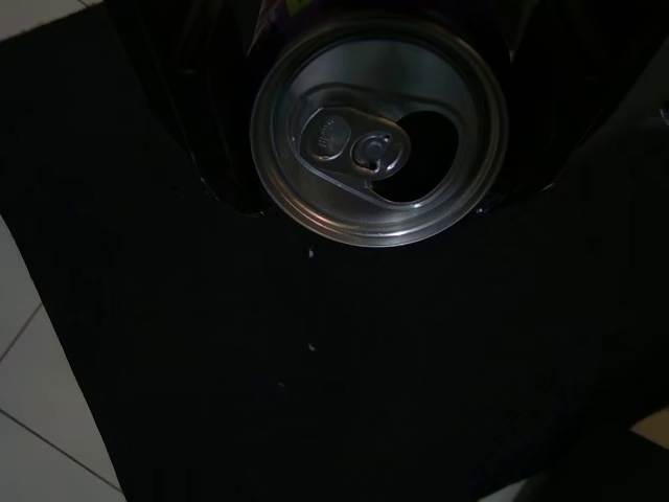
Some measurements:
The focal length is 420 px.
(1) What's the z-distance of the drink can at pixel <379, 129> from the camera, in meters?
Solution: 0.081 meters.
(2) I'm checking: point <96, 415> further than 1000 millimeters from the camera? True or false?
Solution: False.
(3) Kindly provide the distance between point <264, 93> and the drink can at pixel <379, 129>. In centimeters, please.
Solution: 2.3 centimeters.
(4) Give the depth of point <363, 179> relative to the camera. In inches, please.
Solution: 3.5 inches.
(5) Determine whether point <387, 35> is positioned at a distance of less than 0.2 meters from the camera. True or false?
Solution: True.
